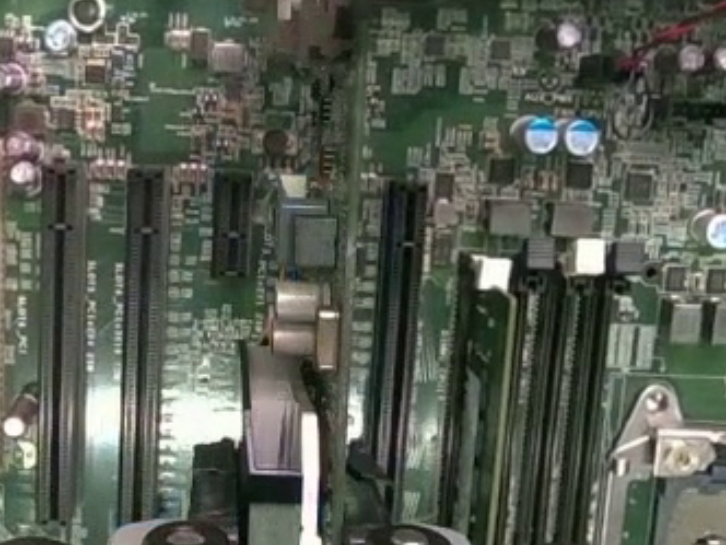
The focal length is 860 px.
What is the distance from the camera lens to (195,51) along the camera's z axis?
0.650 feet

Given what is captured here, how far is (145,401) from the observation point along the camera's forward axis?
0.698 feet

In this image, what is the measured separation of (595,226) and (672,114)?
0.105 feet

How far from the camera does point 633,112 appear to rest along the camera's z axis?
0.215m

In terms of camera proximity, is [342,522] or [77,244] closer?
[342,522]

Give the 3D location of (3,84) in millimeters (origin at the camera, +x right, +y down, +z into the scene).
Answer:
(-82, -43, 186)

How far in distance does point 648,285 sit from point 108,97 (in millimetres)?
140

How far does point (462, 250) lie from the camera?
216 mm

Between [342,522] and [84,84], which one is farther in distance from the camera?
[84,84]

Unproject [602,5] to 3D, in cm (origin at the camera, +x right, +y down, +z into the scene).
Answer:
(5.6, -6.3, 20.8)

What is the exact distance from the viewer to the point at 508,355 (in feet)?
0.627

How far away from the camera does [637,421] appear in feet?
0.757

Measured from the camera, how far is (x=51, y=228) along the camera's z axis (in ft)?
0.649

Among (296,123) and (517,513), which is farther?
(517,513)

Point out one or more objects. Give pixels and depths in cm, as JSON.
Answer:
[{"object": "gpu", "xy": [285, 390], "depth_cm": 14.5}, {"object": "motherboard", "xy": [176, 82], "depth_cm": 20.0}]

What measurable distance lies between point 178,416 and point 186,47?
91 millimetres

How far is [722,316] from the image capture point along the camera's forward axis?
0.221 meters

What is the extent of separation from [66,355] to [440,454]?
0.317ft
